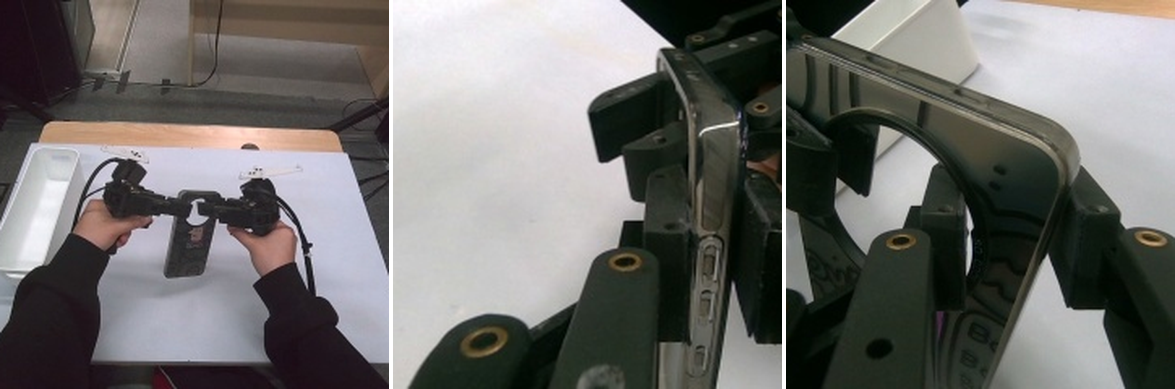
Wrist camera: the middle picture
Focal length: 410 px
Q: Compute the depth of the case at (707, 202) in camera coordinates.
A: 80 millimetres
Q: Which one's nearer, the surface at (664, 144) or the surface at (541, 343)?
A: The surface at (541, 343)
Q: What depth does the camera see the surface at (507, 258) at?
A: 252 millimetres
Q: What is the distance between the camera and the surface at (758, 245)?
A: 72 millimetres
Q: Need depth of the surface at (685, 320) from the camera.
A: 84 millimetres
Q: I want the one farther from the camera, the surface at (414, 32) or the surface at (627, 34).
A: The surface at (627, 34)
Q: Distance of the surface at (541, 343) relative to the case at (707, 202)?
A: 41 millimetres
